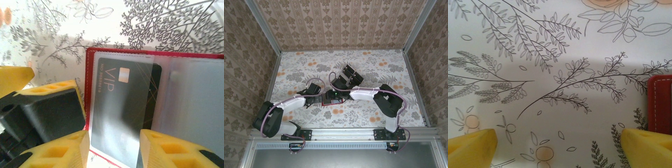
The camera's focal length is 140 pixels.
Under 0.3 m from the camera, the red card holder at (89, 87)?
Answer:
Yes.
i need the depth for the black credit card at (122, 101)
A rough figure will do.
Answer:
Roughly 0.11 m.
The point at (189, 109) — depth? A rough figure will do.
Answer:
Roughly 0.09 m.
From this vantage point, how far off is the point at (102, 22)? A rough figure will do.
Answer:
Roughly 0.12 m.
